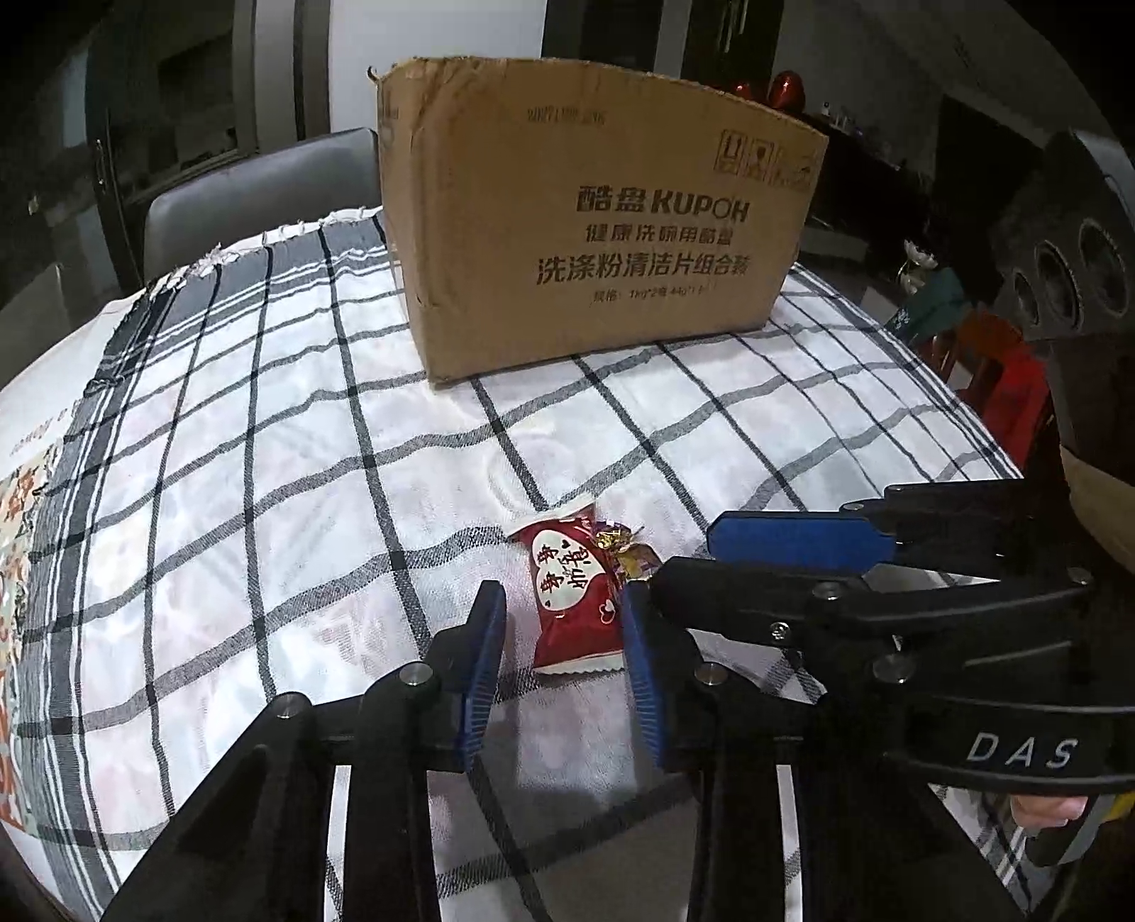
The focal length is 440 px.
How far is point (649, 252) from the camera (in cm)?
19.0
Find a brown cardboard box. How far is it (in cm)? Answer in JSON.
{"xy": [569, 206], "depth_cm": 15.6}
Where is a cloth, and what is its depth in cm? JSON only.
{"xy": [266, 510], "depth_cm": 15.2}
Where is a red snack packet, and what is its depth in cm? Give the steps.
Position in the image: (573, 577)
Edges: (535, 594), (616, 580)
Apparent size = √((616 − 535)² + (594 − 580)²) = 82 px
Actual size ≈ 2.4 cm
Depth = focal length × actual size ÷ apparent size = 440 × 2.4 ÷ 82 = 12.9 cm
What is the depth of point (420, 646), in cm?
12.8
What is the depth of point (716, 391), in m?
0.226
